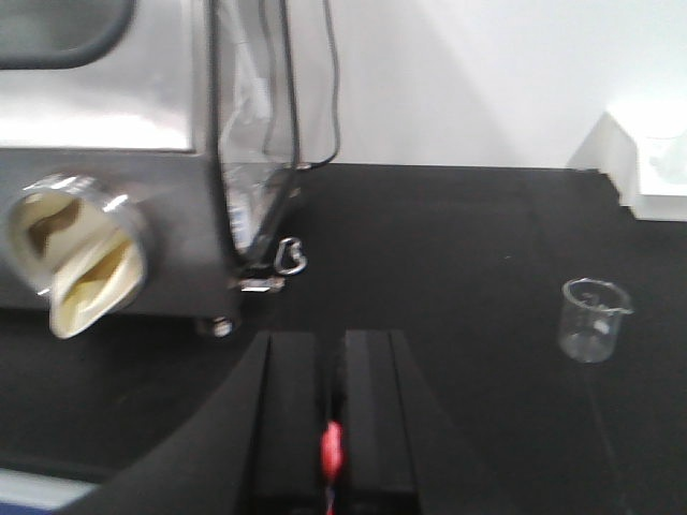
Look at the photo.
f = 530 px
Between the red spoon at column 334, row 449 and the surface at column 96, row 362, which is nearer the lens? the red spoon at column 334, row 449
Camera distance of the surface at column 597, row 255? 735mm
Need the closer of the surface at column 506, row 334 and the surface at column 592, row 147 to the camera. the surface at column 506, row 334
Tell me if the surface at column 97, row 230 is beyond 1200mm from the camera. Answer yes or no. no
